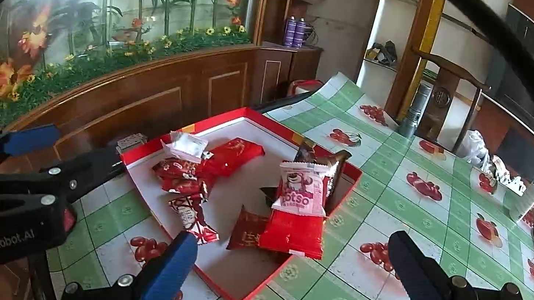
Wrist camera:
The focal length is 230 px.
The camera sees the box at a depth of 20.5 cm.
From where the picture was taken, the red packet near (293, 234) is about 21.2 cm away.
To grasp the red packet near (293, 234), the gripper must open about 4.0 cm.
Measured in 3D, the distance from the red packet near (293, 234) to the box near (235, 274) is 7.2 cm.
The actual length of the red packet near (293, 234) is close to 5.6 cm.
